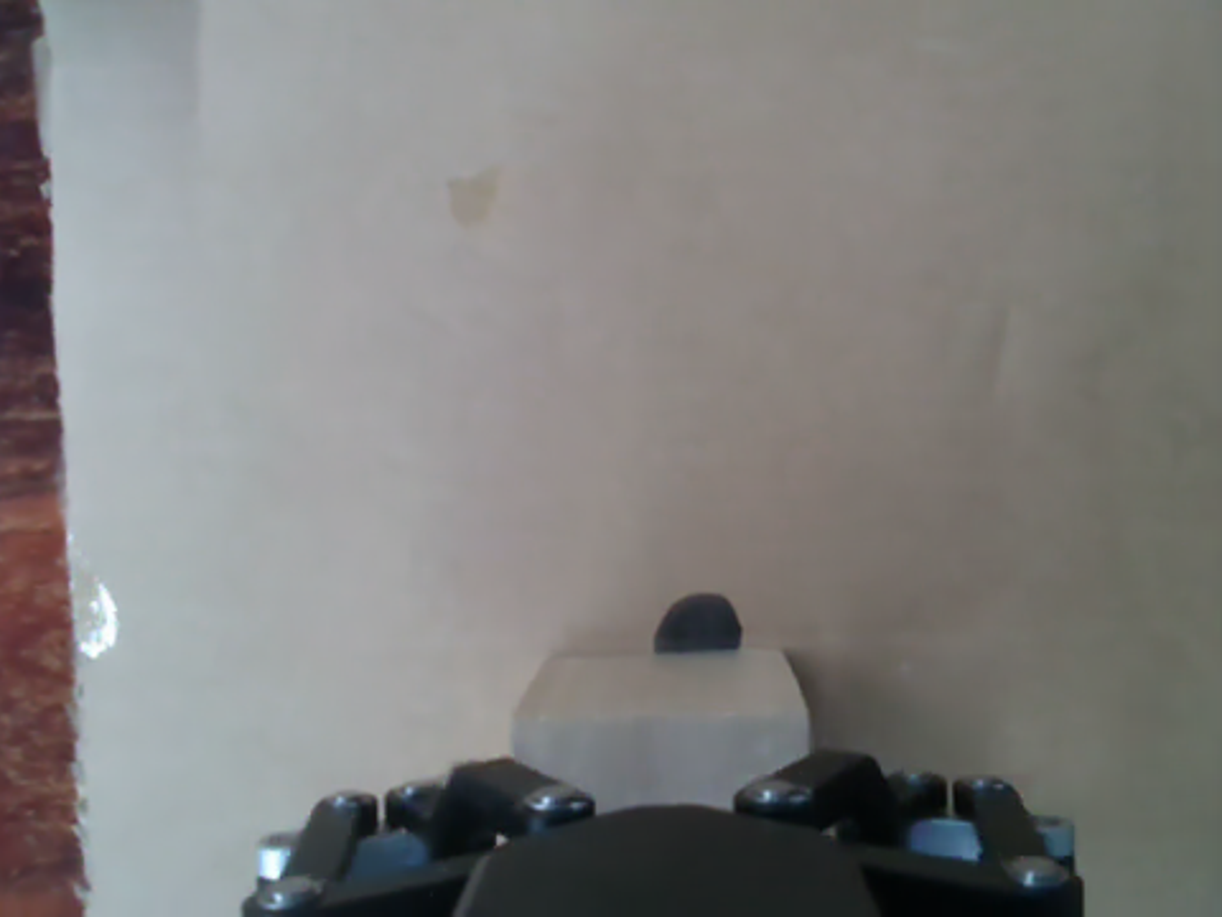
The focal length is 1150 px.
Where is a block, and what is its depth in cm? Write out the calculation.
Position in the image: (653, 727)
Edge pixels: (512, 735), (807, 727)
Apparent size = sqrt((807 - 512)**2 + (735 - 727)**2) = 295 px
Actual size ~ 5.0 cm
Distance = focal length * actual size / apparent size = 1150 * 5.0 / 295 = 19.5 cm
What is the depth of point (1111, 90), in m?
0.283
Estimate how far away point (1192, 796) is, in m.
0.292
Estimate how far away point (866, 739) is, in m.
0.290
